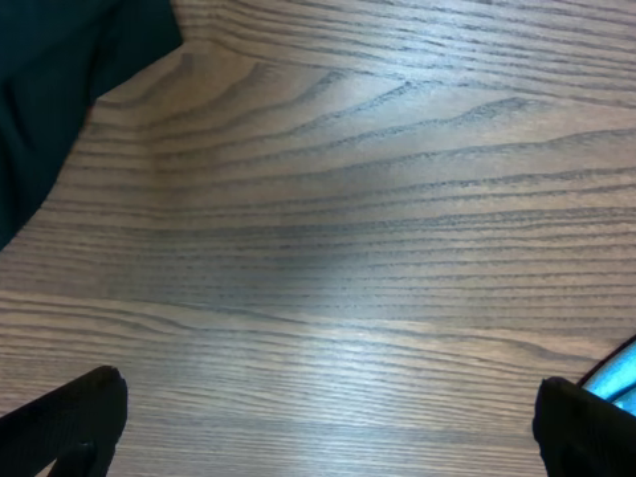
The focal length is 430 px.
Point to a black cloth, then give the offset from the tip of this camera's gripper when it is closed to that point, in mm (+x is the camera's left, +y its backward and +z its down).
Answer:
(3, 119), offset (126, -77, -80)

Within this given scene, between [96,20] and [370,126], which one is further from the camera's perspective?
[370,126]

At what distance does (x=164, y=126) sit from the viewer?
193 mm

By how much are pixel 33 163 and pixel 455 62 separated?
18.4 centimetres

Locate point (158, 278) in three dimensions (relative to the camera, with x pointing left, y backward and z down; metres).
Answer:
(0.080, -0.219, 0.020)

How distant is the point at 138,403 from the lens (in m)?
0.246

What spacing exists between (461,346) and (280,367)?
0.331ft

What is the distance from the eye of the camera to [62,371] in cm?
23.8

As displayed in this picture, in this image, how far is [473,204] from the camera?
206mm

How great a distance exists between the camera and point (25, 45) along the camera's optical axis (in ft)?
0.525

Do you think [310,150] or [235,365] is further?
[235,365]

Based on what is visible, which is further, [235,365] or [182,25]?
[235,365]

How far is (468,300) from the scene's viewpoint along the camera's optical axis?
0.736 ft

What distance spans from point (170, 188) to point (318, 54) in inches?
3.55

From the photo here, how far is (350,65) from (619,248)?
165mm

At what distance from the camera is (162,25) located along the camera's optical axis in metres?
0.171

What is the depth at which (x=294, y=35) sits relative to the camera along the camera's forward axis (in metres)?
0.180

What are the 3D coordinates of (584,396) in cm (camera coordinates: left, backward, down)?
(-5.0, -7.7, 2.9)
